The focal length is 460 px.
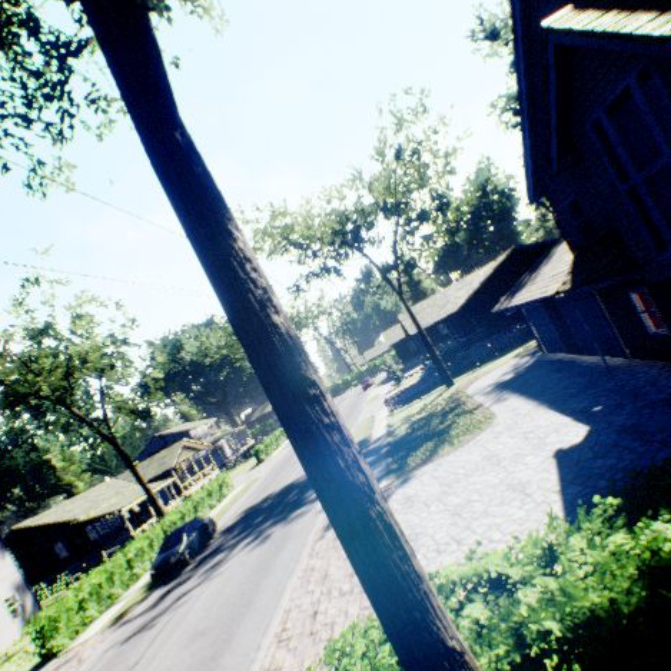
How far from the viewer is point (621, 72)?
891cm

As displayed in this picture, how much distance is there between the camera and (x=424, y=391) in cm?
3667

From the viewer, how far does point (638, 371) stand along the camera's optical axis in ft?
48.0

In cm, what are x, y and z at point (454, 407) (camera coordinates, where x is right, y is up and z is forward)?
(657, -402, 2465)

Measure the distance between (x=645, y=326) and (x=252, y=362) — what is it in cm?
1490

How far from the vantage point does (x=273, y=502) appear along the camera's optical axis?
25.6m

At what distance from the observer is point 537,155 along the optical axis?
15815 mm

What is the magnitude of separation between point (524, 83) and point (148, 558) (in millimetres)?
28597

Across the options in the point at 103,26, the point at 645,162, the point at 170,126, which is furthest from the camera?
the point at 645,162

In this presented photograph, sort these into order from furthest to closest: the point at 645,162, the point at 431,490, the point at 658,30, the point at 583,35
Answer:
the point at 431,490 → the point at 645,162 → the point at 583,35 → the point at 658,30

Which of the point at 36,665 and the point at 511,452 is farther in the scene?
the point at 36,665

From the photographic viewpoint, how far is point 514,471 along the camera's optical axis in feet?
40.1

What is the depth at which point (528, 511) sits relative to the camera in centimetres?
974

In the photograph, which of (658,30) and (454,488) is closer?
(658,30)

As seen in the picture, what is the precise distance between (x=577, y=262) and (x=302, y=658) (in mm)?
14469

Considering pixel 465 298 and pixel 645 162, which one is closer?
pixel 645 162

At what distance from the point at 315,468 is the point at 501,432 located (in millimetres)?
14044

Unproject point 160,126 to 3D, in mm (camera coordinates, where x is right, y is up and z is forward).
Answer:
(-1477, 1754, 4173)

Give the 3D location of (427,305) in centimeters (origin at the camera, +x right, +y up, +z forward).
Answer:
(850, 257, 4218)

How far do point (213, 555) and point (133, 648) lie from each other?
21.5ft

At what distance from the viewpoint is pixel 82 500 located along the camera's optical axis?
48.5 m

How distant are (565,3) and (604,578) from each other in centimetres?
1278

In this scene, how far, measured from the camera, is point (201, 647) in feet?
39.3
